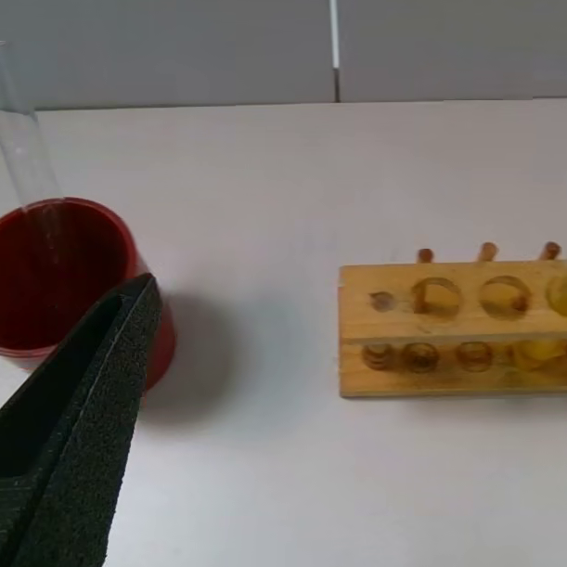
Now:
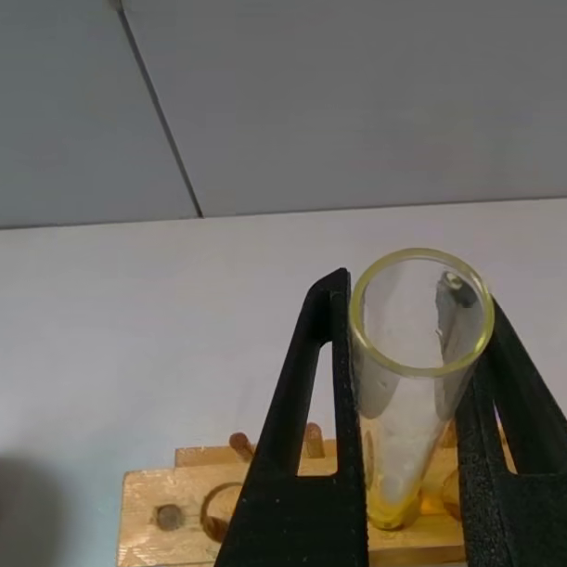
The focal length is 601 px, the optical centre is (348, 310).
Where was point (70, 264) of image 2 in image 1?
[221, 138]
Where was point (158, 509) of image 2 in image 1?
[372, 295]
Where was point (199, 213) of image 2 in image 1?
[336, 99]
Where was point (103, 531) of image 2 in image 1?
[272, 356]
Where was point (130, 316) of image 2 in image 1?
[280, 184]
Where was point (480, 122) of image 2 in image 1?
out of view
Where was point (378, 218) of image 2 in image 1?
[501, 109]
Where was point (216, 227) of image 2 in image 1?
[352, 112]
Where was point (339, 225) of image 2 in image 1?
[465, 114]
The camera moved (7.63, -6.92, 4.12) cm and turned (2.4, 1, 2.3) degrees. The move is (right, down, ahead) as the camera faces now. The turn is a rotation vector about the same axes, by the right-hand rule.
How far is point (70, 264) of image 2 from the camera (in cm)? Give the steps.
In image 1: (221, 138)
Lens distortion: small
Without the rotation = (221, 138) rotated by (-2.4, -1, -2.3) degrees = (205, 170)
Disparity in x = 205 - 70 = 135 px
Pixels from centre = 205 - 348 = -143 px
Depth = (focal length × move right - pixels from centre × move ahead) / disparity = (601 × 7.63 - (-143) × 4.12) / 135 = (4585.63 - (-589.16)) / 135 = 5174.79 / 135 = 38.3 cm
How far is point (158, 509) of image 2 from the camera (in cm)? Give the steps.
In image 1: (372, 295)
Lens distortion: small
Without the rotation = (372, 295) rotated by (-2.4, -1, -2.3) degrees = (361, 319)
Disparity in x = 361 - 158 = 203 px
Pixels from centre = 361 - 348 = 13 px
Depth = (focal length × move right - pixels from centre × move ahead) / disparity = (601 × 7.63 - 13 × 4.12) / 203 = (4585.63 - 53.56) / 203 = 4532.07 / 203 = 22.3 cm
